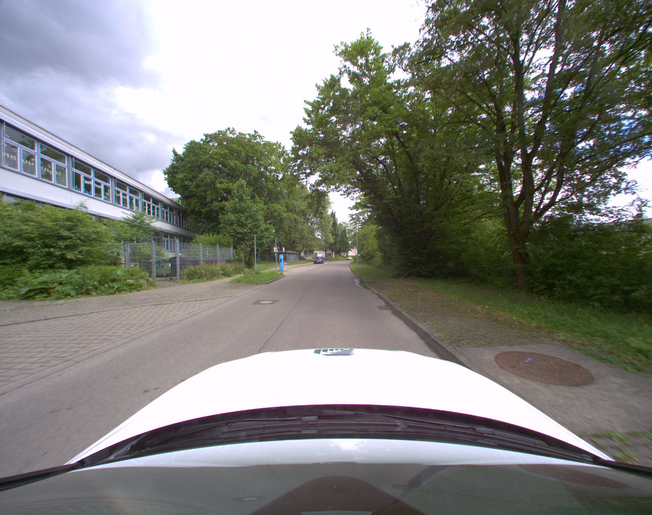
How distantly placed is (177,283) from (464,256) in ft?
48.1

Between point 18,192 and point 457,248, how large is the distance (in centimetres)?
2535

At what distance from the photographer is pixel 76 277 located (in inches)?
360

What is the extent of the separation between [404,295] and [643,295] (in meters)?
5.36

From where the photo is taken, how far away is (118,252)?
13.6 m

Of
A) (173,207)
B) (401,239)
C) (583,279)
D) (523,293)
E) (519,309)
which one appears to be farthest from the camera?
(173,207)

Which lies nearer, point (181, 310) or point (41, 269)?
point (181, 310)

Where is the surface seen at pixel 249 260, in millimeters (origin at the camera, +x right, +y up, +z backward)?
(-8098, -437, -24256)

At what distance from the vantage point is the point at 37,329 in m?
5.37

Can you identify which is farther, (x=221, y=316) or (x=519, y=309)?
(x=221, y=316)

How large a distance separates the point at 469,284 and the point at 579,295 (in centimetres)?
442

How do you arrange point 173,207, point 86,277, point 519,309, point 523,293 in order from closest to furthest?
1. point 519,309
2. point 523,293
3. point 86,277
4. point 173,207

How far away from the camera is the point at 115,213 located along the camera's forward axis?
22621mm

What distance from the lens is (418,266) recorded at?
14036mm

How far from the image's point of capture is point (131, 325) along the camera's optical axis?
5.59 m

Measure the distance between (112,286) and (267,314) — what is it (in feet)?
24.8

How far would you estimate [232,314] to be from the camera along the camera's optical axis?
655cm

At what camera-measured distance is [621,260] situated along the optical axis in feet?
19.5

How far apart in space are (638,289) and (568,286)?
1520 millimetres

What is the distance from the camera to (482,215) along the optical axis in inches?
571

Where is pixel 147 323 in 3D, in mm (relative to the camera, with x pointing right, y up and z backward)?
(-4245, -1538, -5659)

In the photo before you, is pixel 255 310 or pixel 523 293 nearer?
pixel 255 310

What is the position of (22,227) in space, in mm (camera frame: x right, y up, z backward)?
(-11517, 1066, -9125)
